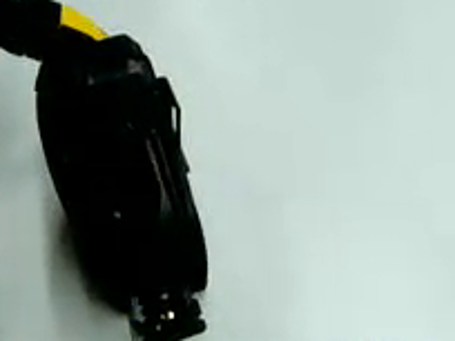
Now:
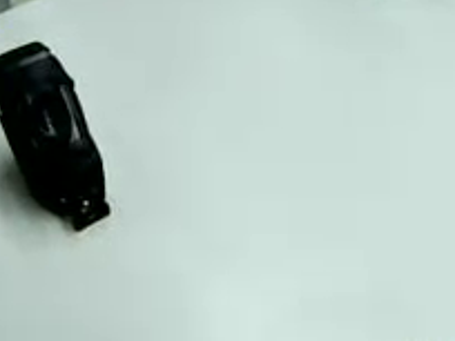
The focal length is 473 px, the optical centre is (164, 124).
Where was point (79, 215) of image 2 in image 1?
[155, 334]
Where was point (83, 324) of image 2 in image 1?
out of view
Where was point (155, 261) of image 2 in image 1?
out of view
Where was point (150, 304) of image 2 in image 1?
out of view
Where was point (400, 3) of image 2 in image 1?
out of view
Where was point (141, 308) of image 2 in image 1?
out of view
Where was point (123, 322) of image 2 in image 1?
out of view
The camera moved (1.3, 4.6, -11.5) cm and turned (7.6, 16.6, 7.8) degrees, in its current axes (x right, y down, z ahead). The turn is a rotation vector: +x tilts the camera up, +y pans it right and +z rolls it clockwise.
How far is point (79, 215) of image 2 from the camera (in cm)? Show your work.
Match in image 1: (155, 334)
Lens distortion: too large to triangulate
Estimated depth ≈ 25.7 cm
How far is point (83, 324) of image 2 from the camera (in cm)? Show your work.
Match in image 1: out of view, so can't triangulate
Estimated depth ≈ 20.4 cm
